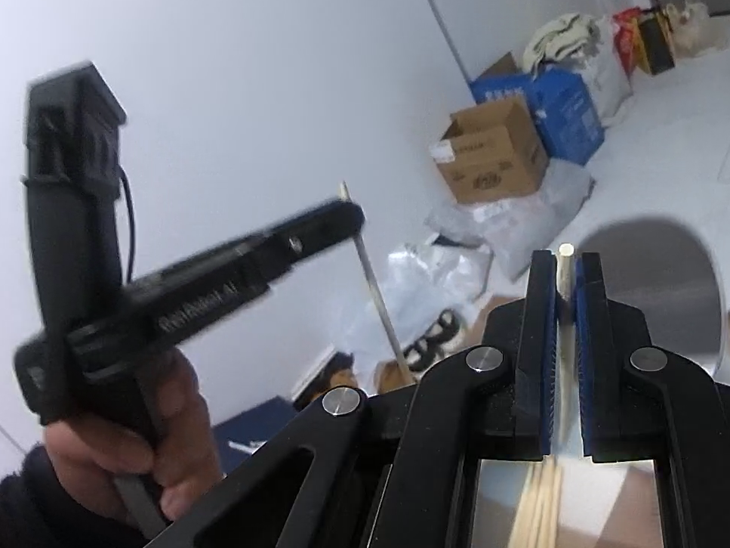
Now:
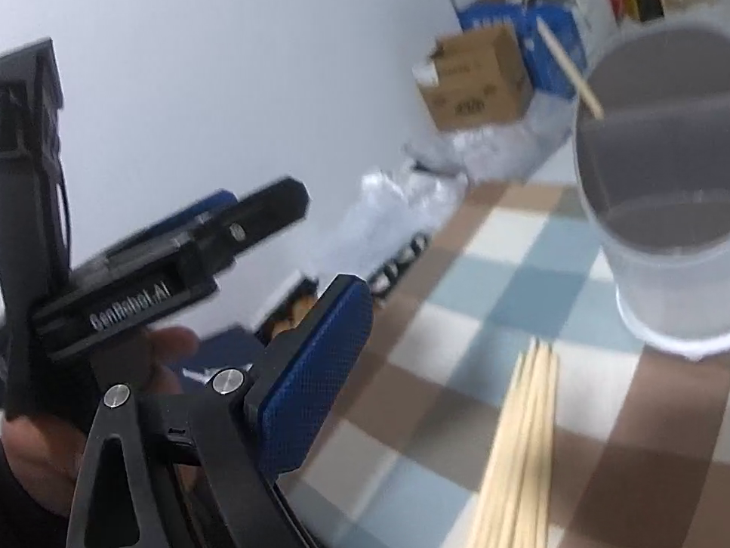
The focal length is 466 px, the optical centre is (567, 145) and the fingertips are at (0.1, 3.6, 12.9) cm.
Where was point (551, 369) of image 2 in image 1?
[555, 480]
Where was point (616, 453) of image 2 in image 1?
[606, 547]
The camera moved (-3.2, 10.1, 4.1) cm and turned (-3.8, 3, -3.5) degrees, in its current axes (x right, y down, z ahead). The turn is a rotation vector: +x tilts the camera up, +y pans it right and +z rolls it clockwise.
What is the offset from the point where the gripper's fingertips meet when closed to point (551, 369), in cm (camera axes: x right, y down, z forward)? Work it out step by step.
In image 1: (555, 480)
Lens distortion: too large to triangulate
Depth ≈ 29.2 cm
Right of the camera ≈ -1.1 cm
Down from the camera ≈ 15.3 cm
From the fingertips = (right, down, depth) - fingertips = (-1.1, 15.3, 29.2) - (0.1, 3.6, 12.9) = (-1.2, 11.7, 16.3) cm
If I closed now, would that point be between the fingertips? no
